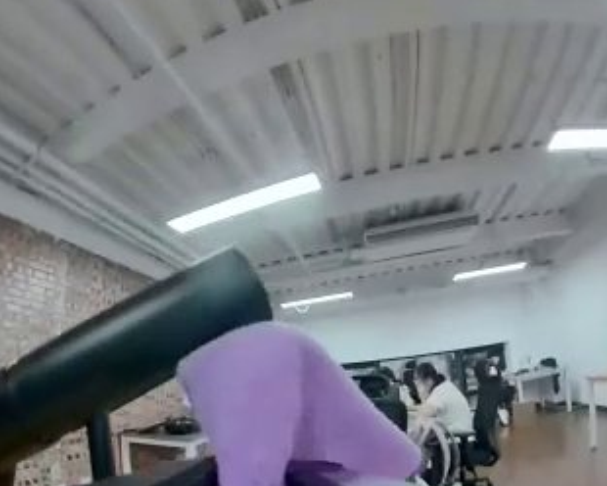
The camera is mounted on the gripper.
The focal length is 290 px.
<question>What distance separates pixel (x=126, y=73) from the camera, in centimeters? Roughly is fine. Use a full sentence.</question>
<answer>From the viewpoint of this photo, pixel (x=126, y=73) is 161 cm away.</answer>
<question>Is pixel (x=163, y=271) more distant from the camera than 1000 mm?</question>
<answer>yes</answer>
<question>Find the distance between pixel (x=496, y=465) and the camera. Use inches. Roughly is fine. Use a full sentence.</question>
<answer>In camera coordinates, pixel (x=496, y=465) has a depth of 85 in.</answer>
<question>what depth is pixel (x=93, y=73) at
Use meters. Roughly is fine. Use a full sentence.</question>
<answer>The camera is separated from pixel (x=93, y=73) by 1.53 m.</answer>
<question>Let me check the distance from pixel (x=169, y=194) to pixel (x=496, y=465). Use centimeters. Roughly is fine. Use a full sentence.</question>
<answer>As the crow flies, pixel (x=169, y=194) to pixel (x=496, y=465) is 419 cm.</answer>
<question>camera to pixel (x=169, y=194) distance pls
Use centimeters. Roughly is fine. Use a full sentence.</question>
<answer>The z-distance from the camera to pixel (x=169, y=194) is 275 cm.</answer>
